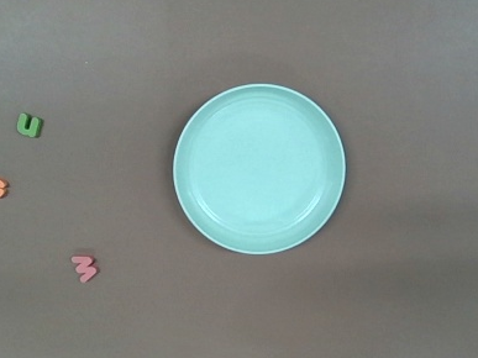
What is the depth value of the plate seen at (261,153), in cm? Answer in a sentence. Along the camera's viewing axis, the plate seen at (261,153) is 56.7 centimeters out.
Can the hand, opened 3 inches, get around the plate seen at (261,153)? No.
